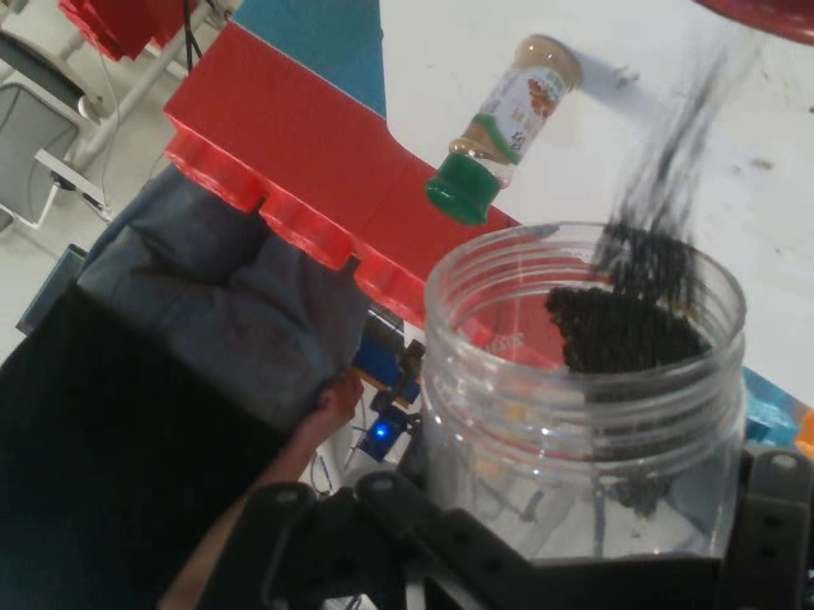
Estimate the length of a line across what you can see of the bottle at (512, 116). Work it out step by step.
True size ≈ 10.4 cm
Endpoints: (446, 214), (562, 44)
Size in pixels = √((562 − 446)² + (214 − 44)²) = 206 px
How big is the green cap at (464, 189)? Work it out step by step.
True size ≈ 3.1 cm
Endpoints: (439, 170), (487, 208)
Size in pixels = √((487 − 439)² + (208 − 170)²) = 61 px
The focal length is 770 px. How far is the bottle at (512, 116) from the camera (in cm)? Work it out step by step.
Depth = focal length × true size / size in pixels = 770 × 10.4 / 206 = 38.9 cm
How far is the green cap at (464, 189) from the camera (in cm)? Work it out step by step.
Depth = focal length × true size / size in pixels = 770 × 3.1 / 61 = 39.1 cm
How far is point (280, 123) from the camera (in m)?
0.961
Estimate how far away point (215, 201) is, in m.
1.126
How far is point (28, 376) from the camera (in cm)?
98.7
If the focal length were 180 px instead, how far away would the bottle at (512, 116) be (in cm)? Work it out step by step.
Depth = focal length × true size / size in pixels = 180 × 10.4 / 206 = 9.1 cm
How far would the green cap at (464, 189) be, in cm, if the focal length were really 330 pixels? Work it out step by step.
Depth = focal length × true size / size in pixels = 330 × 3.1 / 61 = 16.8 cm
